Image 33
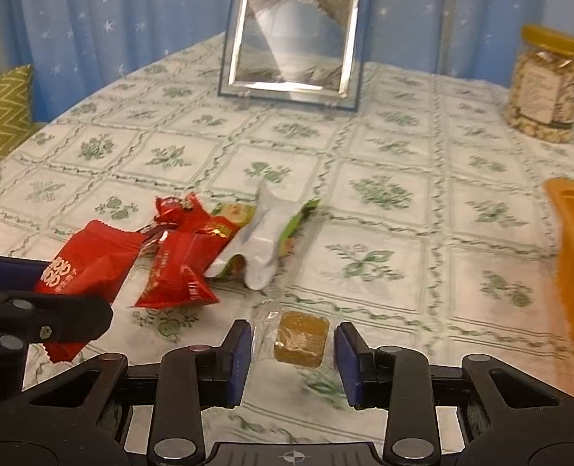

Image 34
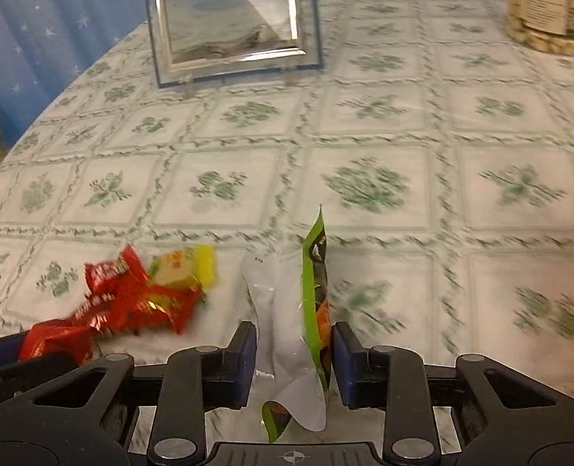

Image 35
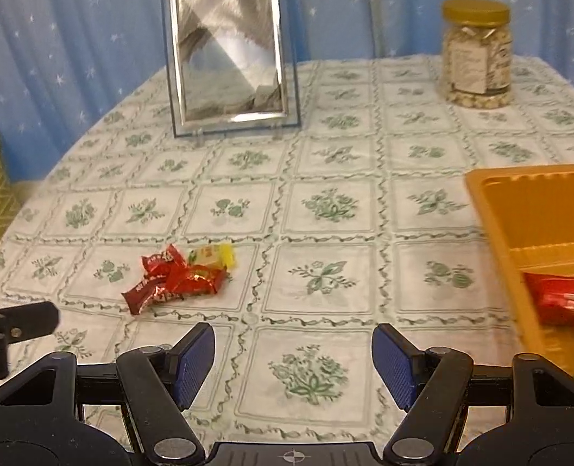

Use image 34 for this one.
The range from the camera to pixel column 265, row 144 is 29.4 centimetres.
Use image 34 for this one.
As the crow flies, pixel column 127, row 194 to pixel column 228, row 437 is 20.6 centimetres.
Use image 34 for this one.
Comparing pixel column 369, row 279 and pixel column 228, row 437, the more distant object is pixel column 369, row 279.
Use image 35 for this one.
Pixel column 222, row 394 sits 25.6 centimetres from the camera.
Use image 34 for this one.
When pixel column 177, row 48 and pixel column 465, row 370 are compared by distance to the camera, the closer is pixel column 465, row 370.
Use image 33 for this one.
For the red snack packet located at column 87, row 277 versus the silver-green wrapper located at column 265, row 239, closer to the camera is the red snack packet.
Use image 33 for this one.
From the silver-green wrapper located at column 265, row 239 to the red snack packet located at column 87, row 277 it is 12.4 centimetres.
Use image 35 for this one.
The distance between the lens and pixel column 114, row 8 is 72.5 centimetres.
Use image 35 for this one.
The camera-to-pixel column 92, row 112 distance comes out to 91.0 centimetres.
